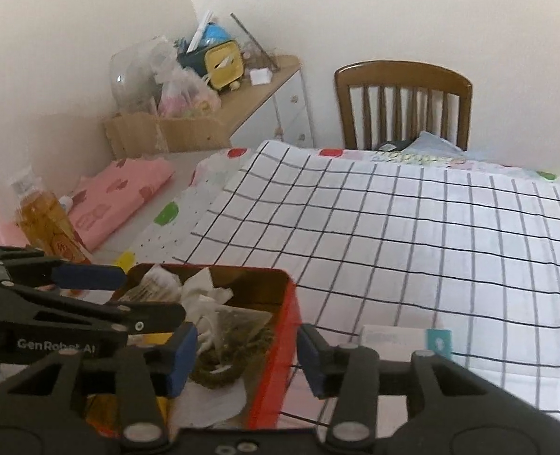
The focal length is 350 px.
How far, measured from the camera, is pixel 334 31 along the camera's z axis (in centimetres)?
104.8

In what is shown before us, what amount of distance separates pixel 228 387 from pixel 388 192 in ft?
1.190

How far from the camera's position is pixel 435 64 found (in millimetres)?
1001

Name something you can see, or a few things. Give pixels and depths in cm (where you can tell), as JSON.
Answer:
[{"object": "bottle", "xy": [42, 220], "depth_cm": 37.6}, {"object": "small white tissue pack", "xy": [403, 338], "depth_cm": 28.7}, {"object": "red tin box", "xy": [278, 333], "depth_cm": 26.9}, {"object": "brown woven cord", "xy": [227, 367]}]

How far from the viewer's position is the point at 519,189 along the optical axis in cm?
44.8

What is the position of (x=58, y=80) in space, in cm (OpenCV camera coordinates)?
(-51.0, -35.9, 65.9)

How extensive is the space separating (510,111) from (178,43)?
1.140m

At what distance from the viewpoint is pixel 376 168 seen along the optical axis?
55.0 cm

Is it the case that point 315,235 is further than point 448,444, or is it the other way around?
point 315,235

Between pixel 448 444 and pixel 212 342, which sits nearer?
pixel 448 444

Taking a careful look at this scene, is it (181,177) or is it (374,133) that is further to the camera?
(374,133)

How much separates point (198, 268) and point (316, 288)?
13.0 centimetres

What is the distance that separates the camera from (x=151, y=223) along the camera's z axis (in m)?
0.540

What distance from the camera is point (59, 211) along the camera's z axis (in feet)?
1.317

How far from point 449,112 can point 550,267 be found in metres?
0.798

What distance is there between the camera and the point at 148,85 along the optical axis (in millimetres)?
755

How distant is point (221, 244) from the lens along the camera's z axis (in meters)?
0.470

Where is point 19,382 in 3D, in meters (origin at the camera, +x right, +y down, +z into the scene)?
(-0.061, 0.036, 0.061)
